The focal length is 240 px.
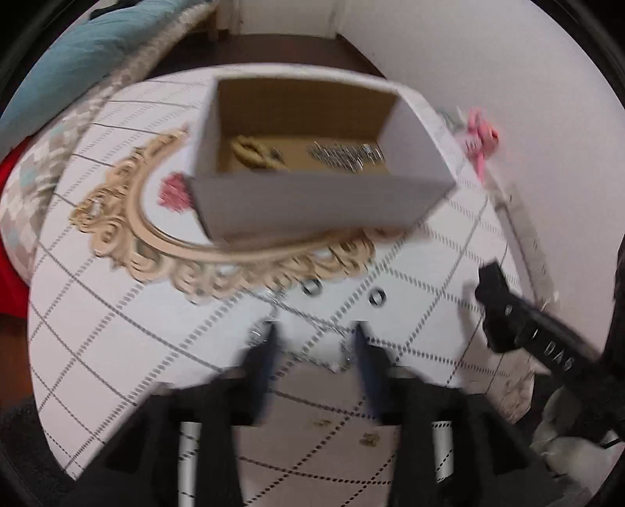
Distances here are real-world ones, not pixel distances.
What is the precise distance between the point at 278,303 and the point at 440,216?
18.3cm

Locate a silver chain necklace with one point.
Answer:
[319, 361]

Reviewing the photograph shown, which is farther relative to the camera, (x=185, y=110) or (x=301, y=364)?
(x=185, y=110)

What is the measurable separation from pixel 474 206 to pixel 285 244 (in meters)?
0.24

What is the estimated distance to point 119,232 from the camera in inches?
5.92

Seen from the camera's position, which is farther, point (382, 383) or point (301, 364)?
point (301, 364)

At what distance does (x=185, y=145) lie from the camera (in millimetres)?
192

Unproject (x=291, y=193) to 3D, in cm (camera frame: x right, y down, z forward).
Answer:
(-1.3, -4.1, 13.3)

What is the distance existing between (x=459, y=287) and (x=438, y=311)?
3.9 centimetres

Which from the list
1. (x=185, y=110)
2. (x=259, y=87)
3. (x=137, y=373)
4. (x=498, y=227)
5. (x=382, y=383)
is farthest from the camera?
(x=498, y=227)

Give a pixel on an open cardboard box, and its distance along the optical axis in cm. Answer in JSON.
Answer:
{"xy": [313, 203], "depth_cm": 14.6}

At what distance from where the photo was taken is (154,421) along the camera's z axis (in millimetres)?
50

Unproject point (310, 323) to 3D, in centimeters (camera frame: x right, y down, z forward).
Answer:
(-0.3, 4.0, 16.0)

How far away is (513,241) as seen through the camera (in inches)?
23.80

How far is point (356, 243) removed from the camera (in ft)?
0.62

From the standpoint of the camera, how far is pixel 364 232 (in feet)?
0.63

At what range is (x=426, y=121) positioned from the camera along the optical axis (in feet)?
0.97

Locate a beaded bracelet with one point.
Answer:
(254, 154)

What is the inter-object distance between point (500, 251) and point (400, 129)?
0.19 m

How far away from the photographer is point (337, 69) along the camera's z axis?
44.86 inches
